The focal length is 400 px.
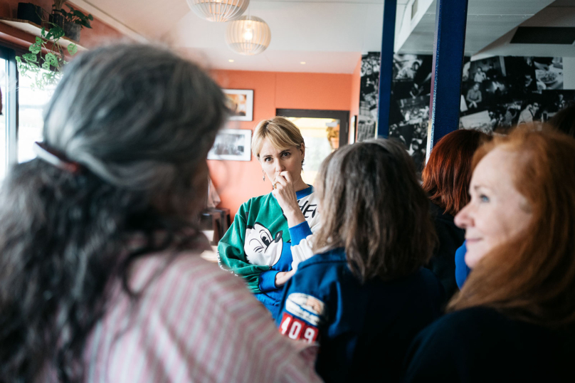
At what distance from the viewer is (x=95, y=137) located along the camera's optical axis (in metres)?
0.54

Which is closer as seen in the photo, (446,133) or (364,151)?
(364,151)

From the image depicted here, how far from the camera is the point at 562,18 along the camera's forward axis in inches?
169

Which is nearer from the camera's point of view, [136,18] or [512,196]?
[512,196]

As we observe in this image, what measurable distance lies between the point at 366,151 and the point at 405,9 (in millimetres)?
4484

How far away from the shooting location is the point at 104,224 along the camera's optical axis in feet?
1.76

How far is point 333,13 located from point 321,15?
164 mm

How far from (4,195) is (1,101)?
2.98 metres

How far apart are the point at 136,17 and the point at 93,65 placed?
4.94 meters

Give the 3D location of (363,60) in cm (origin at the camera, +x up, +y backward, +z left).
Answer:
(183, -561, -106)

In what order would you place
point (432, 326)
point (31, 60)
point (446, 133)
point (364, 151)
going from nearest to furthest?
point (432, 326)
point (364, 151)
point (446, 133)
point (31, 60)

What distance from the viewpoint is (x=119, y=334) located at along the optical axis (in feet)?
1.70

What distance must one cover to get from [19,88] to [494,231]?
4111 mm

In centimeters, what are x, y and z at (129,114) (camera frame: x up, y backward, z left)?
(11, -55, 22)

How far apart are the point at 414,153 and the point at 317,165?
2.06m

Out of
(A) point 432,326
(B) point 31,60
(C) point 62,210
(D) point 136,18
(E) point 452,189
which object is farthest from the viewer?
(D) point 136,18

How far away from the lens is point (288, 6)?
213 inches

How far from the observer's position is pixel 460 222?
816mm

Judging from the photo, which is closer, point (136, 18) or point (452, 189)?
point (452, 189)

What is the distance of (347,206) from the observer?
0.95 metres

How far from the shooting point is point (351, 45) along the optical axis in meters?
5.53

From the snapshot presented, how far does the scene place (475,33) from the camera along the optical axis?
4215 millimetres

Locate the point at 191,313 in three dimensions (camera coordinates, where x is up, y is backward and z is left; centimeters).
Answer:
(-16, -52, 13)
